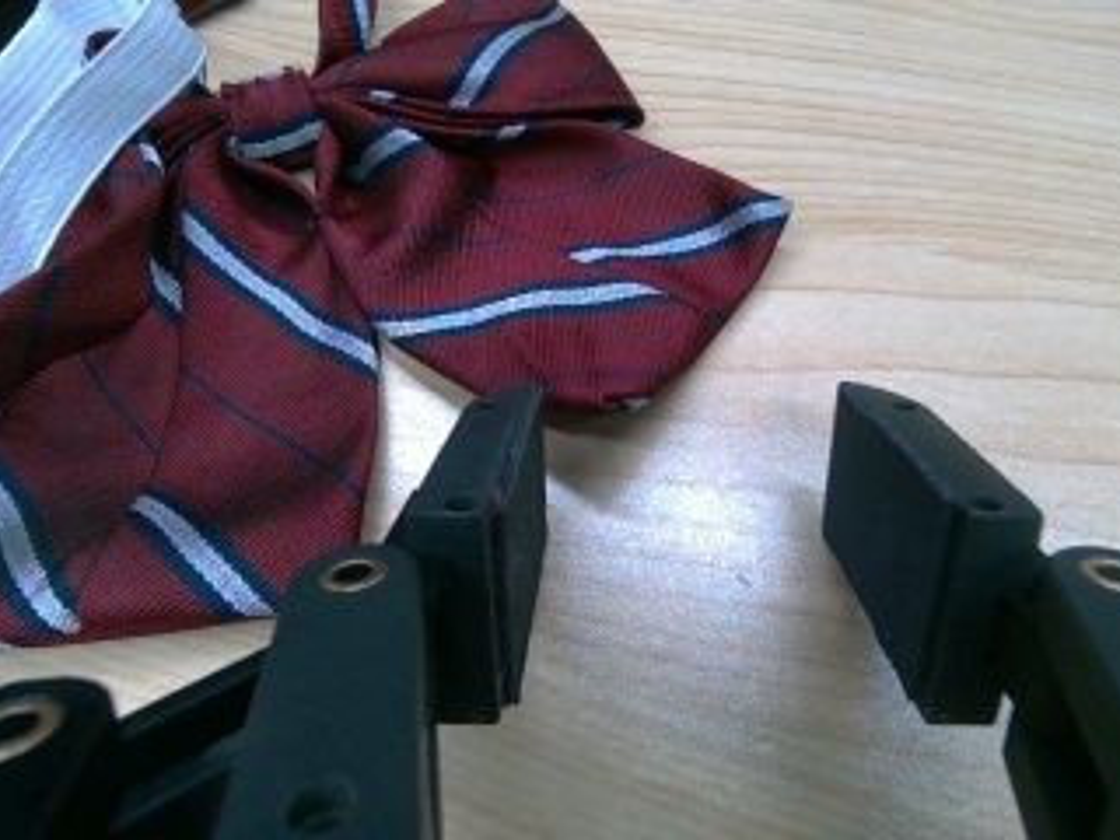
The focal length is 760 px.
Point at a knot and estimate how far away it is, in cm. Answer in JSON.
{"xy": [274, 103], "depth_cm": 13.4}
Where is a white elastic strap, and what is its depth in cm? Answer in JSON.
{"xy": [15, 148], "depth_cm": 11.2}
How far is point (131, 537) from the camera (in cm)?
10.3
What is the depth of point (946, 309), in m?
0.132
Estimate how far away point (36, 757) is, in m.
0.051
